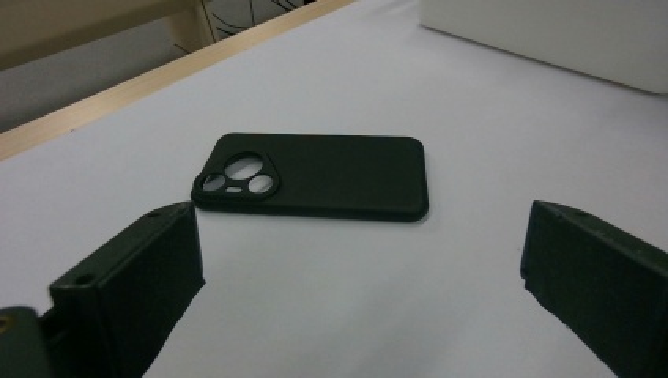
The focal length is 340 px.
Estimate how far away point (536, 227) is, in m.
0.09
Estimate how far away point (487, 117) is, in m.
0.29
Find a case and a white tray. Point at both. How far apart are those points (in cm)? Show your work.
Case: at (315, 178), depth ≈ 24.1 cm
White tray: at (552, 30), depth ≈ 31.8 cm
Gap across the image ≈ 26.0 cm
Depth gap = 31.8 − 24.1 = 7.7 cm
Total distance = √(gap across the image² + depth gap²) = √(26.0² + 7.7²) = 27.1 cm
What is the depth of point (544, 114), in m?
0.29
